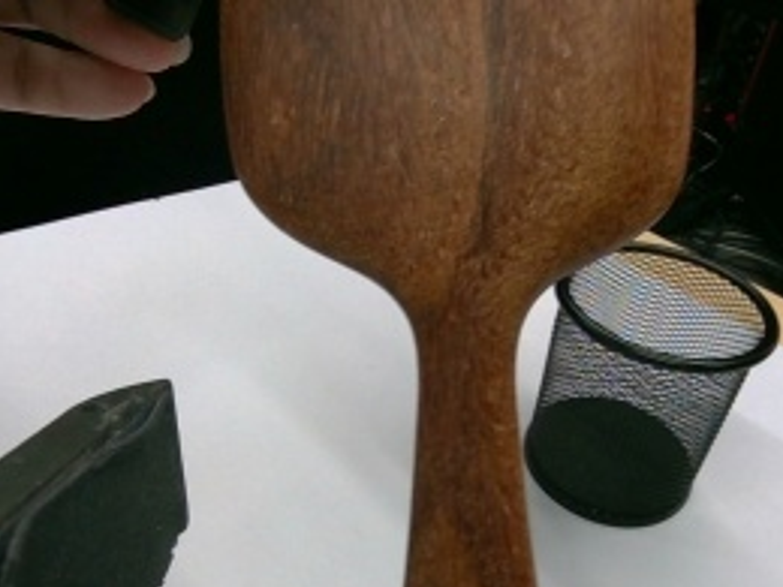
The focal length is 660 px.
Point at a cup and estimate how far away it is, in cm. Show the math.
Pixel: (667, 326)
Edges: (560, 501), (697, 260)
Apparent span = √((697 - 560)² + (501 - 260)²) = 277 px
Physical span ≈ 12.3 cm
Distance = focal length · physical span / apparent span = 660 · 12.3 / 277 = 29.3 cm
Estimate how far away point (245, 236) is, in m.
0.465
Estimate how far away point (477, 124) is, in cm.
10.0
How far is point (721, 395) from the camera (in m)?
0.248
